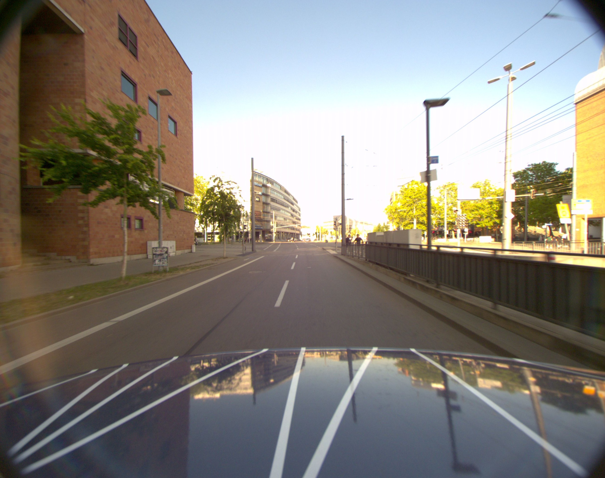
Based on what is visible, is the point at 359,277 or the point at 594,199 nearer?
the point at 359,277

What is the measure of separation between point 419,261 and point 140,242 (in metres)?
18.4

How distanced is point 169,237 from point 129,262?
15.8 feet

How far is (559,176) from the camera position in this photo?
48.0 meters

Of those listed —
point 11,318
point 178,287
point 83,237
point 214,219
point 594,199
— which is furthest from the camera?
point 594,199

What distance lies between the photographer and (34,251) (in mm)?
11943

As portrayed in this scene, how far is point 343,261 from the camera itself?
43.1 ft

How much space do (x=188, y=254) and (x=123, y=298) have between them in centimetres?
1673

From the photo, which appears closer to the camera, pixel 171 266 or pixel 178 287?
pixel 178 287

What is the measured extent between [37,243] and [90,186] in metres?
8.74

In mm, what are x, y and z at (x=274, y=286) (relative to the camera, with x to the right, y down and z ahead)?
(-1028, 1609, 7521)

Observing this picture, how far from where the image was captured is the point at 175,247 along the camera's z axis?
20.0 m

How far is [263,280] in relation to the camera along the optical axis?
8.73m

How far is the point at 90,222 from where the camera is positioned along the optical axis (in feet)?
39.8

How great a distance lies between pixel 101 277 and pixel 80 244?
180 inches

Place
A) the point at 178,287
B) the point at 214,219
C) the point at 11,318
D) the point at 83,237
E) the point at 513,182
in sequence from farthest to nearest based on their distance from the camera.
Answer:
the point at 513,182 > the point at 214,219 > the point at 83,237 > the point at 178,287 > the point at 11,318

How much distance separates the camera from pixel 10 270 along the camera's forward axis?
9033 millimetres

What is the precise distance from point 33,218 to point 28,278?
5.20 meters

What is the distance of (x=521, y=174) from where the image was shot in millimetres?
52647

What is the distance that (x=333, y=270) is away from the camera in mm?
10646

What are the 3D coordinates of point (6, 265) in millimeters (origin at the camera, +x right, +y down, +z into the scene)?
(-12328, 1001, 8820)

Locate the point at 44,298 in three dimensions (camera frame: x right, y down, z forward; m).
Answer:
(-7.64, 1.68, 6.25)

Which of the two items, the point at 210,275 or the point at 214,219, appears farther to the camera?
the point at 214,219
